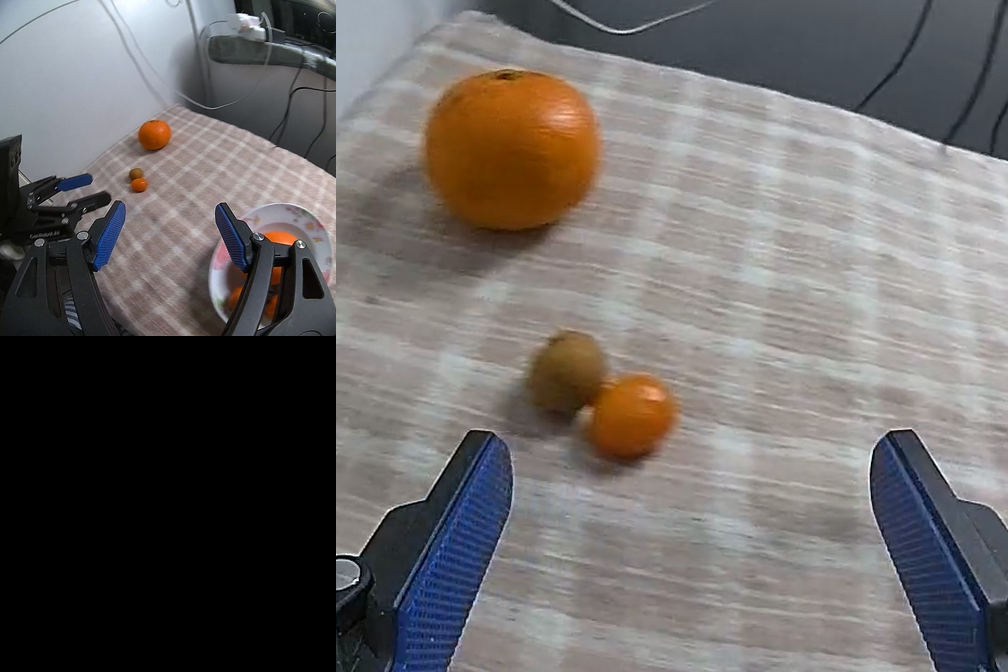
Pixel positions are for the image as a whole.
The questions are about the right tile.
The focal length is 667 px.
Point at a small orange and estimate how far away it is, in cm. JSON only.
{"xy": [631, 415], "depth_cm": 19.6}
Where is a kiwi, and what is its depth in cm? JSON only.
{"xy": [566, 371], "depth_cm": 20.0}
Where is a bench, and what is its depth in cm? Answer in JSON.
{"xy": [812, 631], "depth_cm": 17.1}
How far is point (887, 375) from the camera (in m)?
0.252
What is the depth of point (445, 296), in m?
0.233
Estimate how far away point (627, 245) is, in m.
0.273
